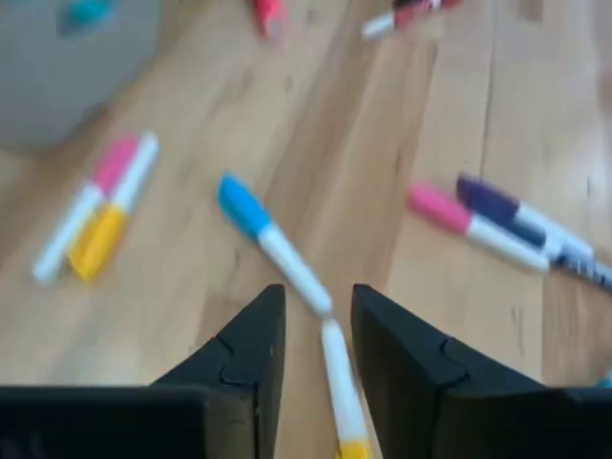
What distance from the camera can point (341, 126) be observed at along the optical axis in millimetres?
270

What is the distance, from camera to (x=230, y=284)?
204mm

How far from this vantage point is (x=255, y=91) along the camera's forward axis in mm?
270

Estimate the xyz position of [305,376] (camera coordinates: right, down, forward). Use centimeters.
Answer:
(-0.1, 6.8, 19.0)

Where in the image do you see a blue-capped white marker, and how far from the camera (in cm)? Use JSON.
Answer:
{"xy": [270, 240], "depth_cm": 20.9}

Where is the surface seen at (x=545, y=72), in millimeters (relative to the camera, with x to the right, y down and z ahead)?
(194, -128, 346)

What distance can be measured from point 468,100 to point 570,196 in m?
0.10

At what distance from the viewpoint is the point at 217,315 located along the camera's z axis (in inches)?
7.68

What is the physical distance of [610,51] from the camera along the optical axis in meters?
0.38

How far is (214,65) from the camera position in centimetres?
27.3

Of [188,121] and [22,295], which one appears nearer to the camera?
[22,295]

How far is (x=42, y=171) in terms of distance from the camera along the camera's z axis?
21.1 centimetres

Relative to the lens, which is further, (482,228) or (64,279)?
(482,228)

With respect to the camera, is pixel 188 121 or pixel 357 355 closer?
pixel 357 355

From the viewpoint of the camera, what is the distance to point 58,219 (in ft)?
0.66

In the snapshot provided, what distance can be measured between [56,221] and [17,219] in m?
0.02

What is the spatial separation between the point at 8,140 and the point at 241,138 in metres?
0.13

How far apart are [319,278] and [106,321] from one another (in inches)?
4.11
